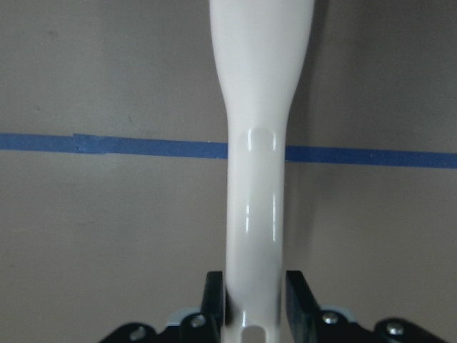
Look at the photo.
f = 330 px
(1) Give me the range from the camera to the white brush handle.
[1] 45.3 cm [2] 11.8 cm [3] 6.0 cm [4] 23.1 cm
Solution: 2
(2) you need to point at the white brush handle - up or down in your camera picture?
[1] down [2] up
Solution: 2
